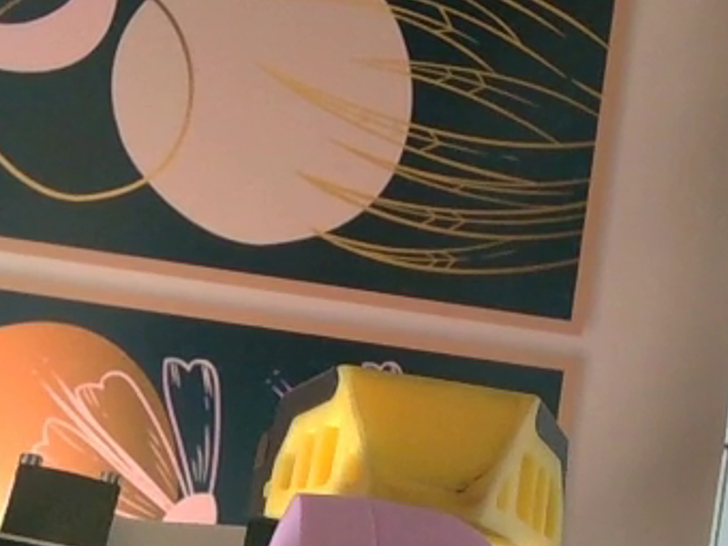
Q: what depth is the surface at column 380, row 91 at
Answer in cm. Reply in plain English.
A: The surface at column 380, row 91 sits 73.3 cm from the camera.
Q: distance from the surface at column 435, row 120 to the surface at column 654, row 67, in cm? Reply in plain English.
A: The surface at column 435, row 120 and the surface at column 654, row 67 sit about 19.7 cm from each other.
Q: How far away does the surface at column 654, row 67 sit from the point where this was shot, in cm? Reply in plain English.
A: From the look of it, the surface at column 654, row 67 is 74.7 cm from the camera.
Q: Check whether the distance from the camera to the surface at column 380, row 97 is below 100 cm.
A: yep
Q: 45 cm: is the surface at column 330, row 307 farther than that from the camera?
A: yep
Q: The surface at column 495, row 35 is less than 40 cm from camera, true?
A: nope
